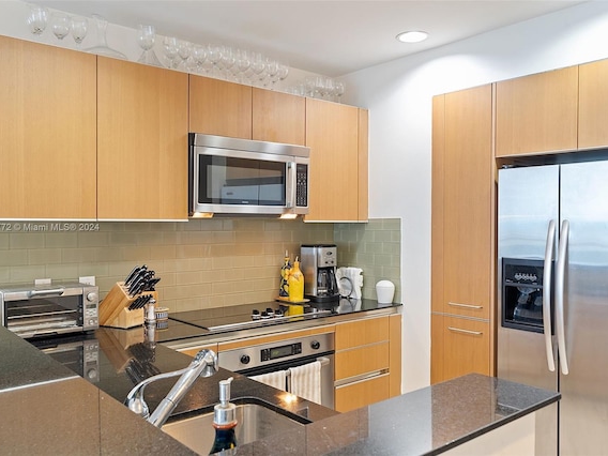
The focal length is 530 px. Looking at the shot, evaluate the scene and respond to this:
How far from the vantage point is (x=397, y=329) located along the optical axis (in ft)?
11.7

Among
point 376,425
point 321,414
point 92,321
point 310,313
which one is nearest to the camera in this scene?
point 376,425

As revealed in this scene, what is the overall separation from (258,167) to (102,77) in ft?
3.17

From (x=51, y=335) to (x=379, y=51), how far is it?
8.23ft

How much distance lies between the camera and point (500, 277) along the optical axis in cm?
289

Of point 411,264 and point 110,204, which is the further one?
point 411,264

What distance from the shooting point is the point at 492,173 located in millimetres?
3043

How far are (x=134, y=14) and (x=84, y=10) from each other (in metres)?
0.25

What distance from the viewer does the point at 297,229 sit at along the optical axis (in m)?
3.88

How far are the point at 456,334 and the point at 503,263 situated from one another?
0.60 m

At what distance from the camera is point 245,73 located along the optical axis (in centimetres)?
332

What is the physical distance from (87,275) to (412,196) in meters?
2.04

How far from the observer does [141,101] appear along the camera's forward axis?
271 centimetres

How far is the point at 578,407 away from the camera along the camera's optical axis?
2.57 meters

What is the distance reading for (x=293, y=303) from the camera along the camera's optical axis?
355 cm

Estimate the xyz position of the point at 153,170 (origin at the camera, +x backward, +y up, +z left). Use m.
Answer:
(-2.76, 0.30, 0.78)

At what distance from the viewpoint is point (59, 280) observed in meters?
2.79

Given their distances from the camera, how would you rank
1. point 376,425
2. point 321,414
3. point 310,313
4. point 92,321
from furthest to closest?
point 310,313 > point 92,321 > point 321,414 > point 376,425

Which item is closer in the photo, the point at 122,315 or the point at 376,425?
the point at 376,425

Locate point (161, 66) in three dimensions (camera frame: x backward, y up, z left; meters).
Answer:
(-2.85, 0.86, 0.76)

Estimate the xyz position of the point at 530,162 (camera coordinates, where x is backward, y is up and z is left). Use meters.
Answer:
(-3.08, 0.38, -1.31)

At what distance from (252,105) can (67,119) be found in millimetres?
1068
